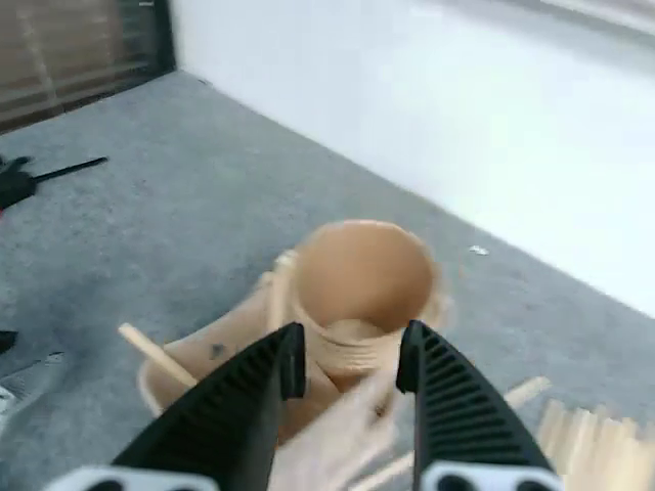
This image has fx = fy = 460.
Q: what is distance between the point at (486, 340) and the point at (568, 395)
I need it in centimetres. Digits only.
A: 7.6
Q: What depth would a depth sensor at the camera report for the point at (300, 338) in centimetres? Digits only.
A: 12.5
Q: farther from camera: the point at (568, 395) than the point at (336, 185)? True or false?
A: False.
Q: How far does the point at (486, 340) lie from the point of view of this shot in centimetres? Digits only.
A: 41.2
Q: Give the depth of the point at (37, 121) relative to the camera. I need it in centimetres. Digits only.
A: 63.2
Q: Let me know the depth of the point at (136, 349). I need it in centimetres. Digits only.
A: 37.6
Q: The point at (473, 29) is how far from the camera in centimetres? Digits only.
A: 41.4
Q: How distant is the point at (300, 338) from the point at (336, 185) in centimetres? Digits only.
A: 43.3
